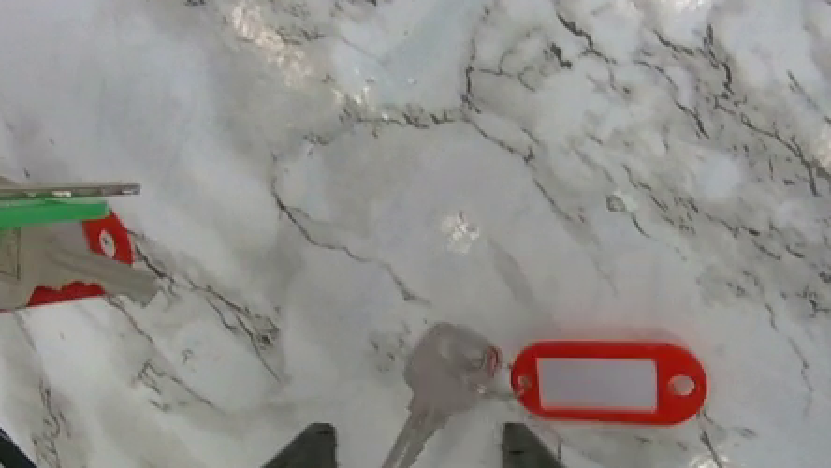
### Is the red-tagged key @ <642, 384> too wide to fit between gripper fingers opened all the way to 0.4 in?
Yes.

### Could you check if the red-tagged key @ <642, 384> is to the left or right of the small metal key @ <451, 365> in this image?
Right.

